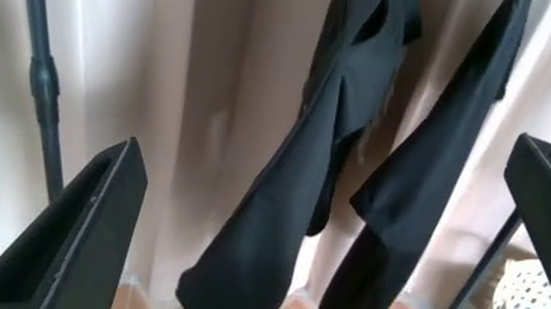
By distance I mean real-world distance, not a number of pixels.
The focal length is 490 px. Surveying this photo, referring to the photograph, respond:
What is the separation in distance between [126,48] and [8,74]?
0.247 meters

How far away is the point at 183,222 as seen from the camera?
1089mm

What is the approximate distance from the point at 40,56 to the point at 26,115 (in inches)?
19.74

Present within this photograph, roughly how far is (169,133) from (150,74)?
11.8 centimetres

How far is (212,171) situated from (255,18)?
1.127 feet

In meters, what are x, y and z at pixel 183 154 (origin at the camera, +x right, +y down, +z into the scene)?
(-0.178, 0.001, 0.959)

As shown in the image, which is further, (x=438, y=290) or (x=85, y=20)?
(x=438, y=290)

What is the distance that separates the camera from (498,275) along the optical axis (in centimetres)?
124.5

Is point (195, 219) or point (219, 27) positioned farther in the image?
point (195, 219)

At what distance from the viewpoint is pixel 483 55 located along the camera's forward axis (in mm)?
575

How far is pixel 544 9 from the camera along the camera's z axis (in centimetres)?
76.0

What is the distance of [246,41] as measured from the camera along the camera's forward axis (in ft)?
2.670

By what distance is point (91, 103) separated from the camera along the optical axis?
0.906 metres

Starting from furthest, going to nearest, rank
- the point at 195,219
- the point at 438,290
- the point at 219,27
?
the point at 438,290, the point at 195,219, the point at 219,27

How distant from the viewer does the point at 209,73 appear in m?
0.849

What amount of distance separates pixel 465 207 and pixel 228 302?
88.2cm

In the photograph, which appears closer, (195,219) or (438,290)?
(195,219)

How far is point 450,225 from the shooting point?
4.102ft

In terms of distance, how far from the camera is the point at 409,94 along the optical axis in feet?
2.933

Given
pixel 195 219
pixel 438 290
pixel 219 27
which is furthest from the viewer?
pixel 438 290

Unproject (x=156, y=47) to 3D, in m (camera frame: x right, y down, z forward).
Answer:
(-0.198, -0.178, 0.831)

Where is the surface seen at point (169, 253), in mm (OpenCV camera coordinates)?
(-248, 235, 1154)

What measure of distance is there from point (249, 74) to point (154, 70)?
0.164 metres
